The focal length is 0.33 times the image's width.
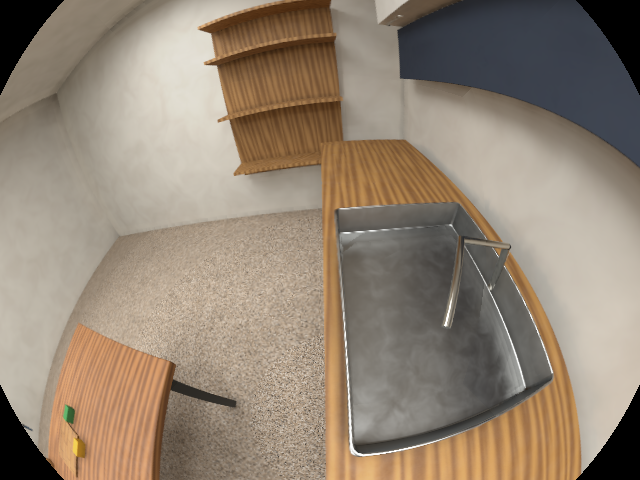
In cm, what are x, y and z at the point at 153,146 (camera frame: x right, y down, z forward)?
(-206.2, -115.8, 186.5)

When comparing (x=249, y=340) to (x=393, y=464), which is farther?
(x=249, y=340)

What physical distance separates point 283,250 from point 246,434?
5.463 ft

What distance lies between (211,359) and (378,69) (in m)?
2.867

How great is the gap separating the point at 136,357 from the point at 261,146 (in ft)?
6.666

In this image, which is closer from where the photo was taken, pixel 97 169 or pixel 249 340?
pixel 249 340

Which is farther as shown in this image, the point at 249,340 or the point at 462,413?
the point at 249,340

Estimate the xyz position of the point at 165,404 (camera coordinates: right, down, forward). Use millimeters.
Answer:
(-577, 614, 465)

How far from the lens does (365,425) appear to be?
328mm

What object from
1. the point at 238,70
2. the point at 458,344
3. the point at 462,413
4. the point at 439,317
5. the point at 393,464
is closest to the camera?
the point at 393,464

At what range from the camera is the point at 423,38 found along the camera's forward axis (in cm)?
73.4

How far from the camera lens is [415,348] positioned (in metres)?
0.447

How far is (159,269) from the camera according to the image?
6.792 ft

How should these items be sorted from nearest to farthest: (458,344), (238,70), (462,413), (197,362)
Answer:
1. (462,413)
2. (458,344)
3. (197,362)
4. (238,70)

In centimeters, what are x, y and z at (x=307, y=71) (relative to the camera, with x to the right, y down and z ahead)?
(-11.1, -150.0, 146.4)

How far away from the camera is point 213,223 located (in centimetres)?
262.9

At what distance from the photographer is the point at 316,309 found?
5.166 feet

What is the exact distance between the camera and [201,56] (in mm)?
1279

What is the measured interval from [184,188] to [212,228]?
667 millimetres

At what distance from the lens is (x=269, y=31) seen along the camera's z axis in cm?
116.7

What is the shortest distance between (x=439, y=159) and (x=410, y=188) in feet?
1.896

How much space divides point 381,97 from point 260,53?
1214mm

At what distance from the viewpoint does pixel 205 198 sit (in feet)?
7.989
